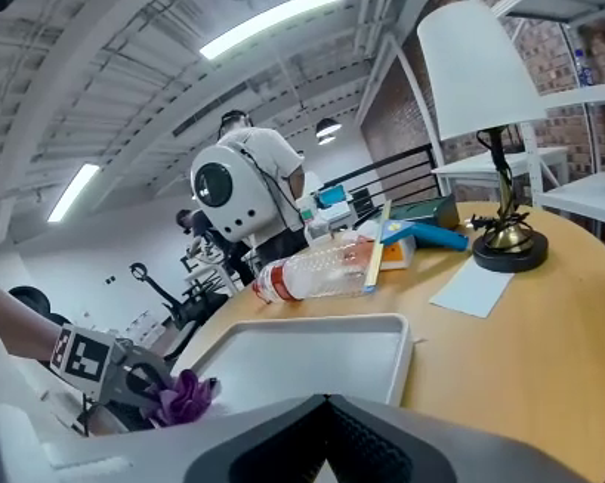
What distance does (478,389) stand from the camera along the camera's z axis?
13.4cm

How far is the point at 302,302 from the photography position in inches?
19.12

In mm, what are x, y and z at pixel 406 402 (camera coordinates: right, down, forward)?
(98, 152, 162)

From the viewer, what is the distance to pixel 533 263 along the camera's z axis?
222 mm

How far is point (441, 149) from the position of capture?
263.1cm

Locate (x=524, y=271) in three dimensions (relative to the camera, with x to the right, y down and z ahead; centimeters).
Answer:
(31.6, 2.6, 22.8)

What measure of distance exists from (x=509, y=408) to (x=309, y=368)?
0.230m

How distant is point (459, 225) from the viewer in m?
0.475

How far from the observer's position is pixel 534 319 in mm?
157

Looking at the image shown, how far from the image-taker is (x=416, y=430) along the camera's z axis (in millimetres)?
57

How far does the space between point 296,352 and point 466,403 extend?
0.238 metres

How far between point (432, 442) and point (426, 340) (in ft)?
0.683

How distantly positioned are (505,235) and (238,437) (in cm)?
41.2

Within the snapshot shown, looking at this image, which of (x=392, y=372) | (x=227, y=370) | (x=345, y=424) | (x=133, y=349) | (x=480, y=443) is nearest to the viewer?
(x=480, y=443)

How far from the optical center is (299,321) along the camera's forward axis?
34.8cm

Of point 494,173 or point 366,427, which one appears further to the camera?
point 494,173

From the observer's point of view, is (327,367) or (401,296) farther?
(401,296)

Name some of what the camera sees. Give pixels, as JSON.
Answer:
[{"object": "round wooden table", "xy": [555, 344]}, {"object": "white-shaded lamp", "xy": [490, 96]}]
